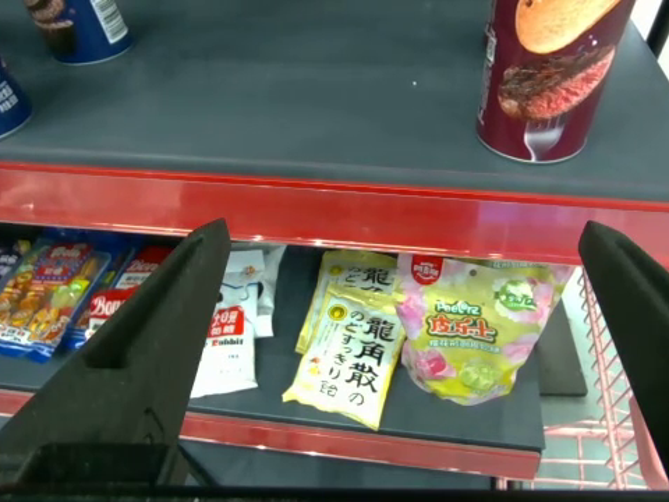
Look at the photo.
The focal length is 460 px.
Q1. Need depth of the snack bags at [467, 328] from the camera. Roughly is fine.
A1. Approximately 505 mm

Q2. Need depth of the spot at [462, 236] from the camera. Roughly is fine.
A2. Approximately 262 mm

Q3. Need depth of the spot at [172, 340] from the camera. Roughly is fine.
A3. Approximately 90 mm

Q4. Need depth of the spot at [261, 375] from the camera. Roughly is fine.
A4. Approximately 635 mm

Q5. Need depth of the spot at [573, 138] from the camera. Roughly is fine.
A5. Approximately 244 mm

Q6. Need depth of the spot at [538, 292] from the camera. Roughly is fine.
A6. Approximately 463 mm

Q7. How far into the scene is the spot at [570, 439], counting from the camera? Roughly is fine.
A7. Approximately 935 mm

